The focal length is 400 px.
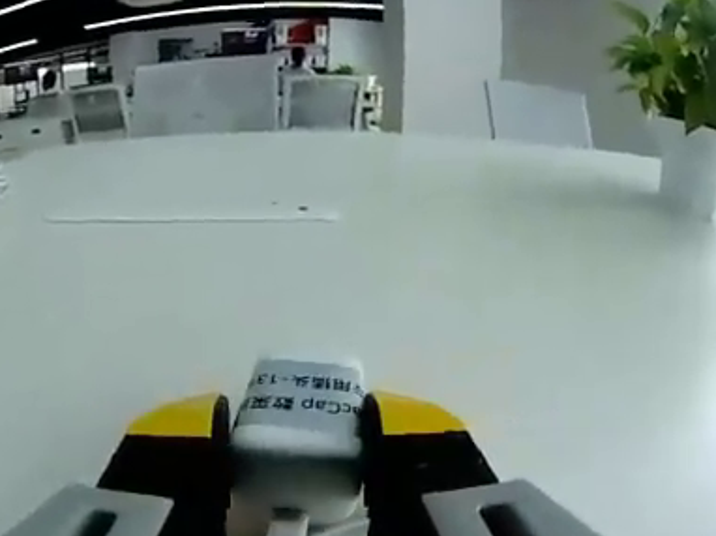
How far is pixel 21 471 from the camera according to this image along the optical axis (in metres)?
0.090

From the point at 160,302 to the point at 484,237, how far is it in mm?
249

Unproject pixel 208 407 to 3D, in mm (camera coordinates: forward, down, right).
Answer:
(96, 38, -38)

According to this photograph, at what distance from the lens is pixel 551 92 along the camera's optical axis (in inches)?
43.42

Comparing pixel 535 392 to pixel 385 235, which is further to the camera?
pixel 385 235

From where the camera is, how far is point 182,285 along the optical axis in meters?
0.224

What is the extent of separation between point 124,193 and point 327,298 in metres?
0.312

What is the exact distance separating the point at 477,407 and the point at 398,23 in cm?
266.4

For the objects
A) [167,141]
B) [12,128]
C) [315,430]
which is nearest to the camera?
[315,430]

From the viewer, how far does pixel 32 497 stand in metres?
0.083

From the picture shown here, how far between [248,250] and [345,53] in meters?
5.201

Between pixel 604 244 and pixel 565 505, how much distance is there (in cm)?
27.6

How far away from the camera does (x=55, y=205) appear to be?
1.142 ft

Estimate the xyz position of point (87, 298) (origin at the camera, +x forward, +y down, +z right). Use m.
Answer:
(0.197, 0.023, -0.160)

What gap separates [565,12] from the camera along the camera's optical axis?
7.221 ft

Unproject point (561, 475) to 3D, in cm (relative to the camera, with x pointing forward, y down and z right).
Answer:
(11.7, 7.6, 7.7)

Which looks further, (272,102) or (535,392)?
(272,102)

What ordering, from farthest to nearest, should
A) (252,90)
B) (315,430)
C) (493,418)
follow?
(252,90)
(493,418)
(315,430)

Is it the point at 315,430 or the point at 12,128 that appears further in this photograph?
the point at 12,128

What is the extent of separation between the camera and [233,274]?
24.2 cm

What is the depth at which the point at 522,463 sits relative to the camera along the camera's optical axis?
0.124m

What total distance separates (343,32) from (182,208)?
16.953ft

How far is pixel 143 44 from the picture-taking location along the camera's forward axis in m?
3.994
